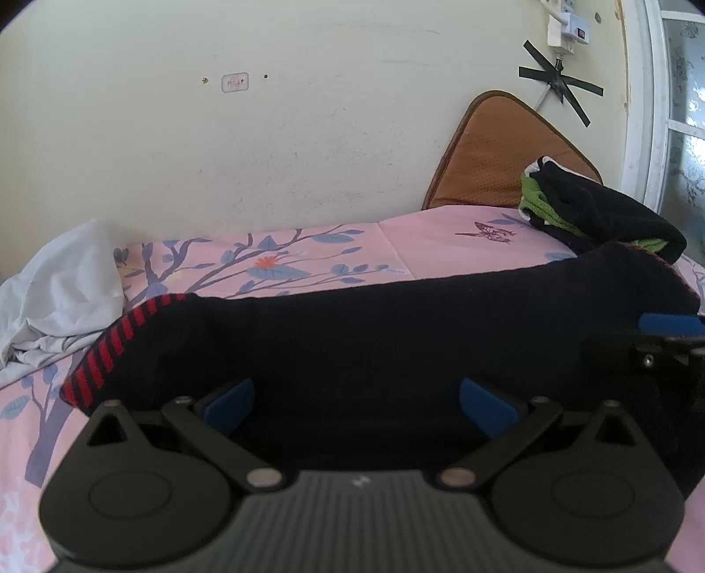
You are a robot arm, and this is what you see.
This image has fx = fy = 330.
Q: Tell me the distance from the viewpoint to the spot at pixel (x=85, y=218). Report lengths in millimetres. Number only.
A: 344
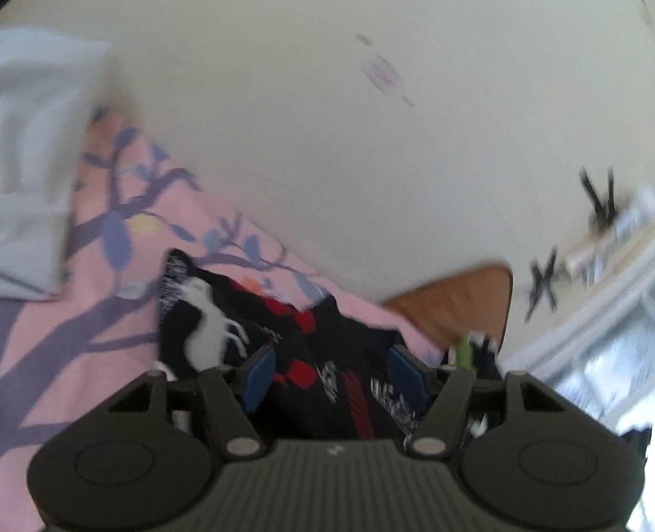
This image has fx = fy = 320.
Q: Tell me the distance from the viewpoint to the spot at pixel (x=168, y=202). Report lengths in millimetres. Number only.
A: 252
